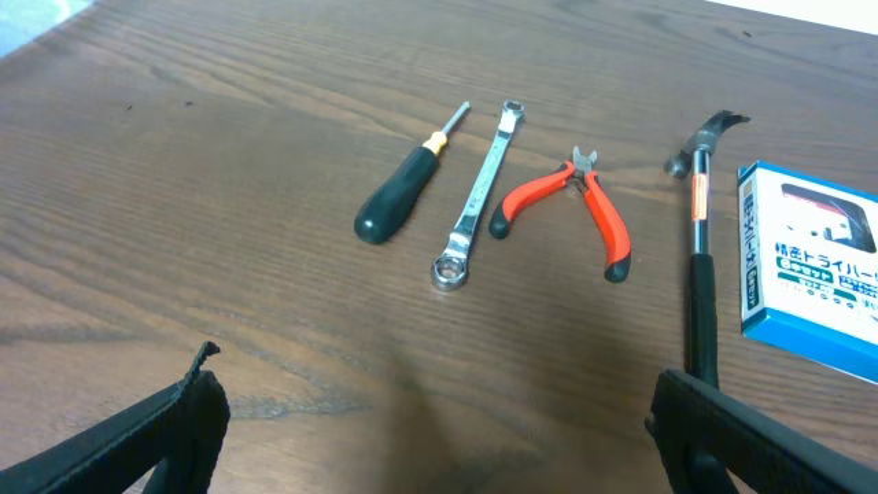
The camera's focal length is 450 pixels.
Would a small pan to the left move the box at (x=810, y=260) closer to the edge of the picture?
Yes
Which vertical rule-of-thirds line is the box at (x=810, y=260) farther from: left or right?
Left
